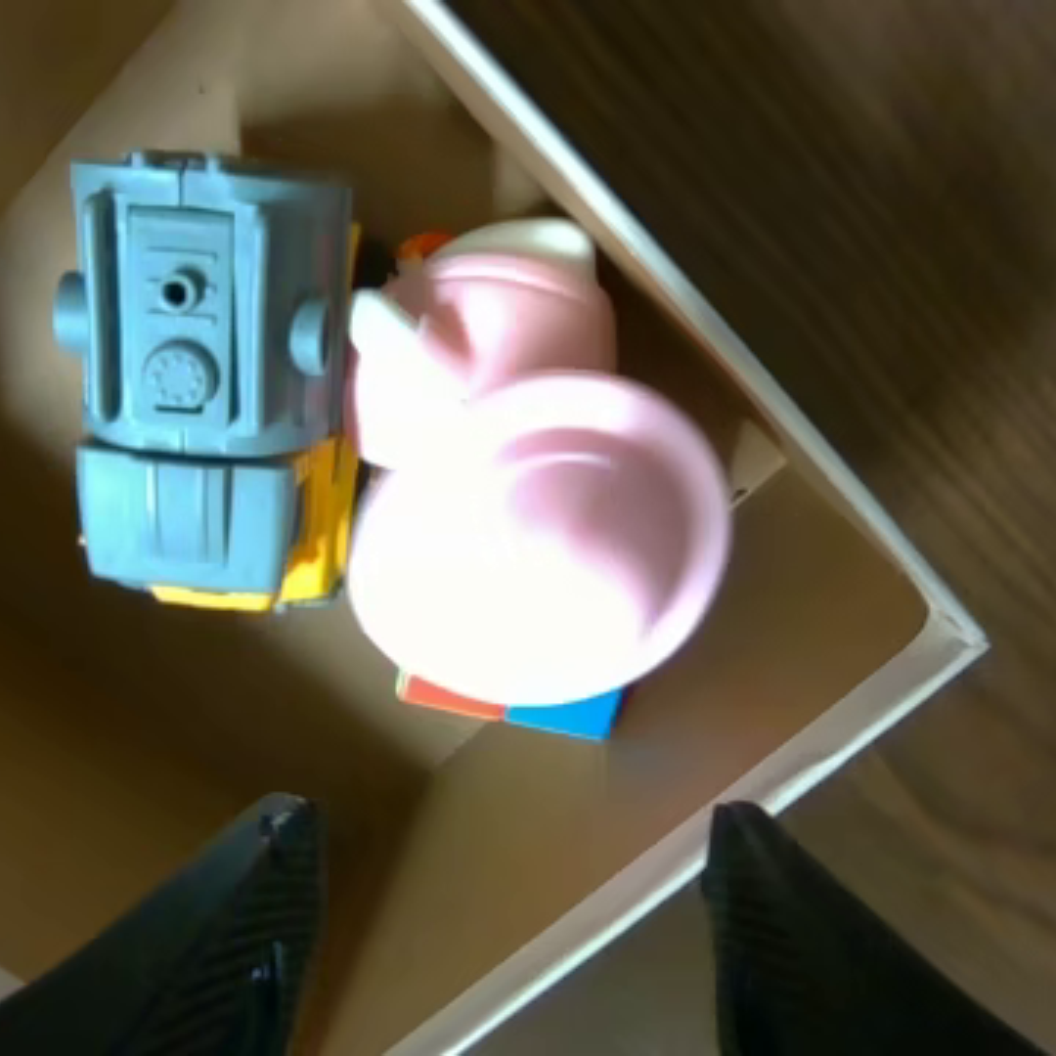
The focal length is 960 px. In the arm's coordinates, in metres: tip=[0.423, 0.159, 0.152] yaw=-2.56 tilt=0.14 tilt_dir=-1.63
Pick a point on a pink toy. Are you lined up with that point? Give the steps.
Pink toy: at (547, 523)
Spot straight below the gripper: (475, 595)
Gap right in the image ≈ 0.012 m
Gap up in the image ≈ 0.013 m
Image right, in the arm's axes = (cos(yaw), sin(yaw)) = (cos(-2.56), sin(-2.56)) = (-0.836, -0.549)
Image up, in the arm's axes = (-sin(yaw), cos(yaw)) = (0.549, -0.836)
Move = gap right × image right + gap up × image up = 0.012 × (-0.836, -0.549) + 0.013 × (0.549, -0.836) = (-0.003, -0.017) m
New position = tip + move = (0.423, 0.159) + (-0.003, -0.017) = (0.420, 0.142) m
Length of the move = √((-0.003)² + (-0.017)²) = 0.017 m
Lined up (within 0.02 m)? 0.017 < 0.02, so yes
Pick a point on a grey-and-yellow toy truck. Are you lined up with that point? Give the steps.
Grey-and-yellow toy truck: at (200, 306)
Spot straight below the gripper: (475, 595)
Gap right in the image ≈ -0.045 m
Gap up in the image ≈ 0.048 m
Image right, in the arm's axes = (cos(yaw), sin(yaw)) = (cos(-2.56), sin(-2.56)) = (-0.836, -0.549)
Image up, in the arm's axes = (-sin(yaw), cos(yaw)) = (0.549, -0.836)
Move = gap right × image right + gap up × image up = -0.045 × (-0.836, -0.549) + 0.048 × (0.549, -0.836) = (0.064, -0.015) m
New position = tip + move = (0.423, 0.159) + (0.064, -0.015) = (0.487, 0.144) m
Length of the move = √(0.064² + (-0.015)²) = 0.066 m
Lined up (within 0.02 m)? 0.066 ≥ 0.02, so no
